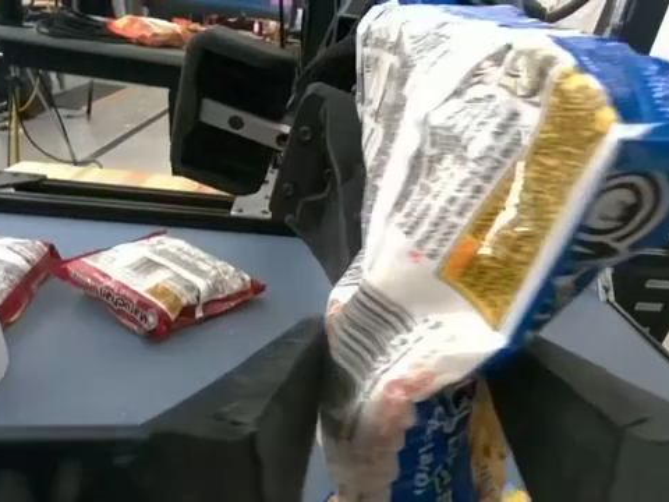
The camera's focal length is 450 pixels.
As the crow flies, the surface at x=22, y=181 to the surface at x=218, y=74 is 0.508 m.
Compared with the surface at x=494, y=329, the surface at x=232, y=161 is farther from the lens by 0.128 m.
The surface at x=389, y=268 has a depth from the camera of 0.085 m.
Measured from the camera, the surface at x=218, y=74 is 0.184 m away.
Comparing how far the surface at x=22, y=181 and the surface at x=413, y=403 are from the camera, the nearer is the surface at x=413, y=403.
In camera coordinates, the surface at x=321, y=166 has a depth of 0.174 m.
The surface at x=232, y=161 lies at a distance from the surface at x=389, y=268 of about 0.135 m.
